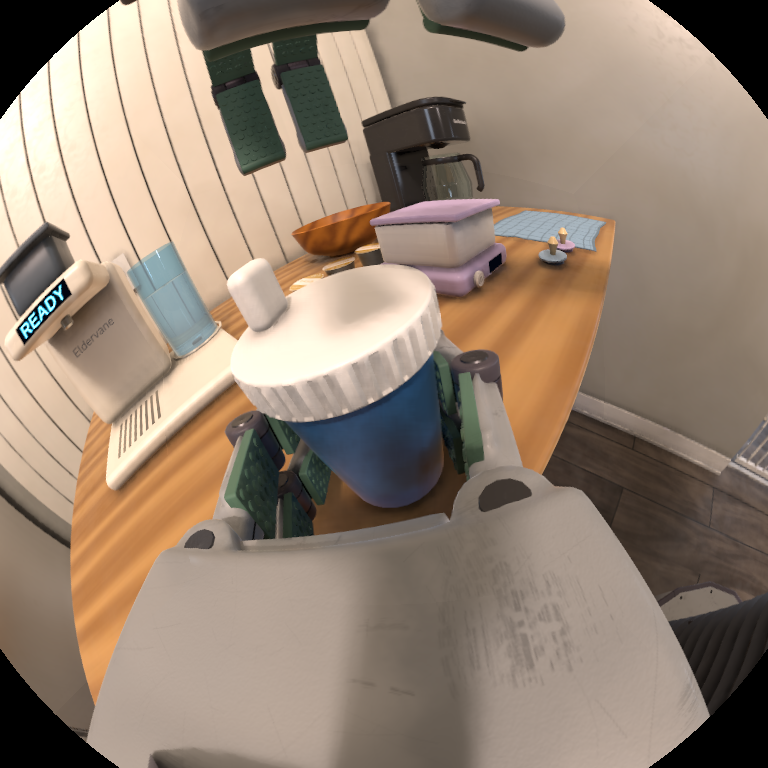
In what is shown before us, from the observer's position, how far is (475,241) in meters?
0.27

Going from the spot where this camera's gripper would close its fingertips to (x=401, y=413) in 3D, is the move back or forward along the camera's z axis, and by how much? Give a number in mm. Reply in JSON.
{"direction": "back", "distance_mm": 47}

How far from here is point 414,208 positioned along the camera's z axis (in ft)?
0.97

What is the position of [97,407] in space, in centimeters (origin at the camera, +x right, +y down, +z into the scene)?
(-37.3, 3.1, 22.9)

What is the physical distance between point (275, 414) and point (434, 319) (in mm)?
51

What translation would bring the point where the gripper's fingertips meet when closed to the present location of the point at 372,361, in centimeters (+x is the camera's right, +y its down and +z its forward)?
(0.3, -1.7, -6.6)

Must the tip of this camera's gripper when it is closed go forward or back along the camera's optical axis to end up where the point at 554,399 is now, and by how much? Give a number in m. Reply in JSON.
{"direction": "forward", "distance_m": 0.029}

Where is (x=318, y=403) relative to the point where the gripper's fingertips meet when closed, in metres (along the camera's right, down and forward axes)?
(-0.010, -0.007, -0.063)

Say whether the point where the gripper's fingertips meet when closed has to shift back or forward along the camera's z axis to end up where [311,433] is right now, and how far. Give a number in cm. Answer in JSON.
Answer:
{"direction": "back", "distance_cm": 4.7}

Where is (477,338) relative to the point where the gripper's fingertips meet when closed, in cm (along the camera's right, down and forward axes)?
(8.3, -5.0, 9.4)

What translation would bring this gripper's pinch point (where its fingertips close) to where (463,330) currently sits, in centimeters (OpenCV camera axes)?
(7.5, -5.9, 10.7)

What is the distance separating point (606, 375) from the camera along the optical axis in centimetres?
78.7

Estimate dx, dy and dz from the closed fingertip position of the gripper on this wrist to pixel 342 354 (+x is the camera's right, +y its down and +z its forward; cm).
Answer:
(-0.4, -1.9, -6.7)

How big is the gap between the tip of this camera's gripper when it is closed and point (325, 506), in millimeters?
65

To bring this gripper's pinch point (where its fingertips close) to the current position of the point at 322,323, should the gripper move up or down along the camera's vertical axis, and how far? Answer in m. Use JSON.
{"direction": "up", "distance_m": 0.029}

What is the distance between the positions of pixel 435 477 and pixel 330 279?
0.323 ft

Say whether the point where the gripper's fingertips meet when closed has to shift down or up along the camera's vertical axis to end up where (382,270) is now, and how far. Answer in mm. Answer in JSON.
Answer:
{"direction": "up", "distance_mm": 53}

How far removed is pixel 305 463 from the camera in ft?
0.37

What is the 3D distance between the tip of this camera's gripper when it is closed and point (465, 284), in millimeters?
199

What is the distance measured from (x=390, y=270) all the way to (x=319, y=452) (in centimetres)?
6.9
